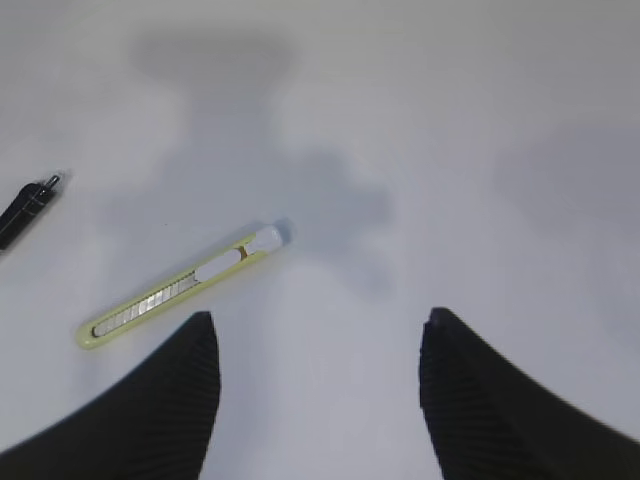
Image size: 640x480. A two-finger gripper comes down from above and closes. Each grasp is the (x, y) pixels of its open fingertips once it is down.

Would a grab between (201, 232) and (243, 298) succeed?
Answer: Yes

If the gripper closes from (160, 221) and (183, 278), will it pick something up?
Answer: No

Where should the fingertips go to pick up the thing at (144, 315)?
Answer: [[166, 259], [196, 316]]

